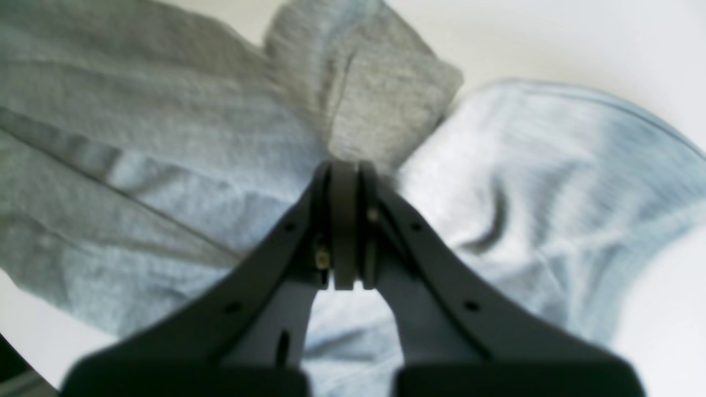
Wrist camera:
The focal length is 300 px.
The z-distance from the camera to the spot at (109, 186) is 198 mm.
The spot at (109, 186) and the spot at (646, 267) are 352 mm apart.
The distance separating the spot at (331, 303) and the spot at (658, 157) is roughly 230 mm.
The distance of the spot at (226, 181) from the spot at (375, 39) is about 132 mm.
